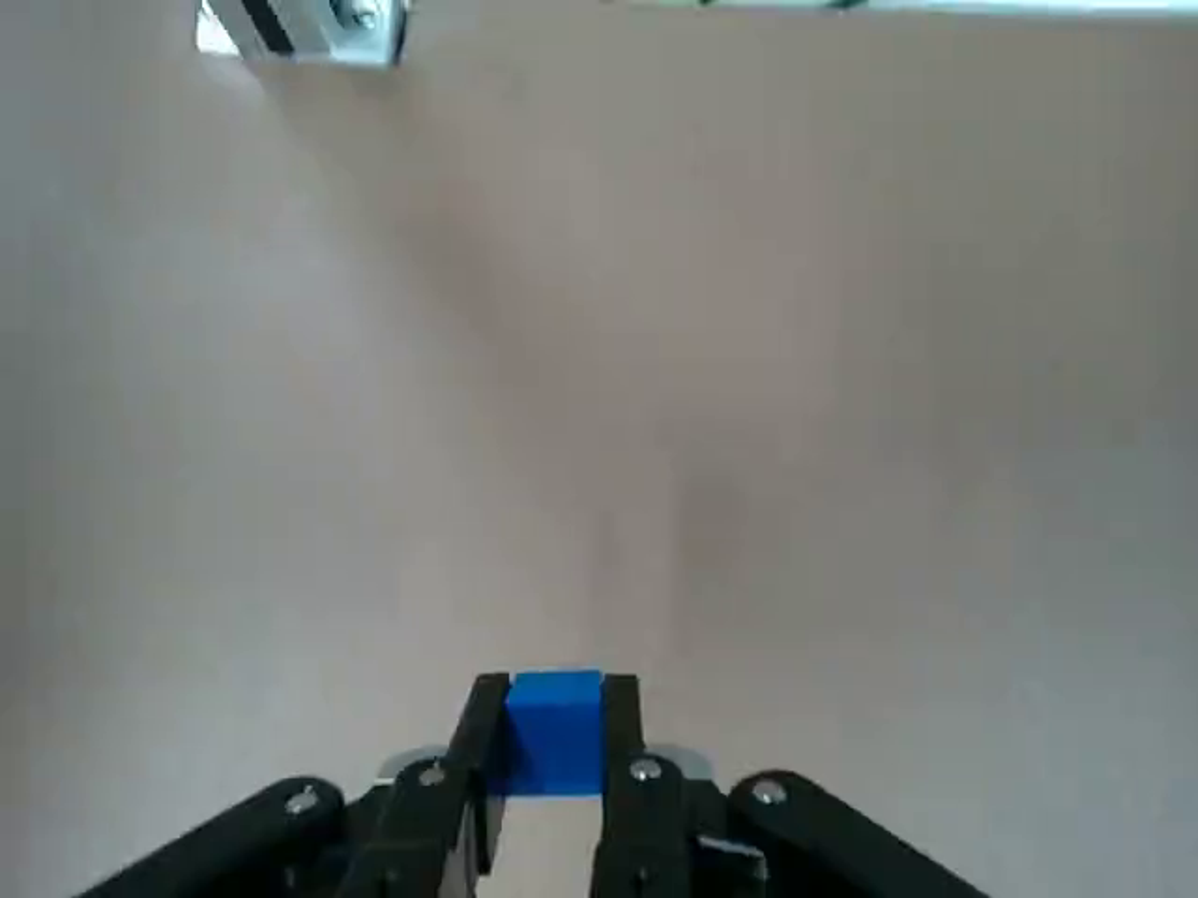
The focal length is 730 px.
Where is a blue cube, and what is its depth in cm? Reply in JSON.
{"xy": [555, 730], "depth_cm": 13.2}
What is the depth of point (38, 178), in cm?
27.3
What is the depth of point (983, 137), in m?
0.28
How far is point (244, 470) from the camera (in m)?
0.25
